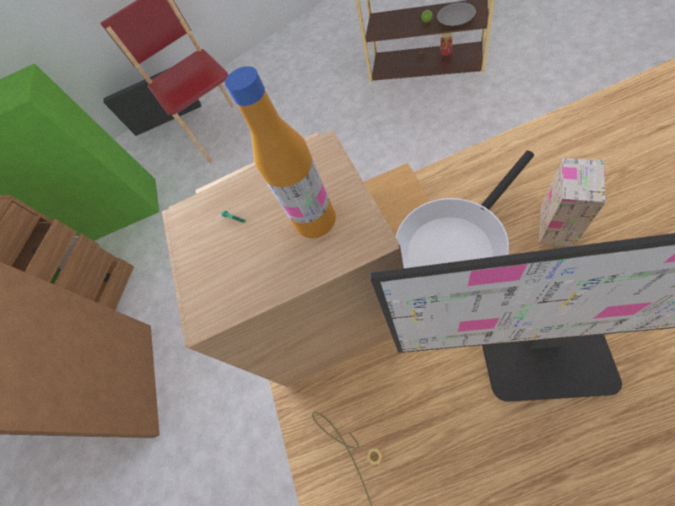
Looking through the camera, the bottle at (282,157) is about 37 cm away.
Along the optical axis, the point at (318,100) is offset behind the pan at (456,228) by 174 cm.
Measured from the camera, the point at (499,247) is 80 cm away.
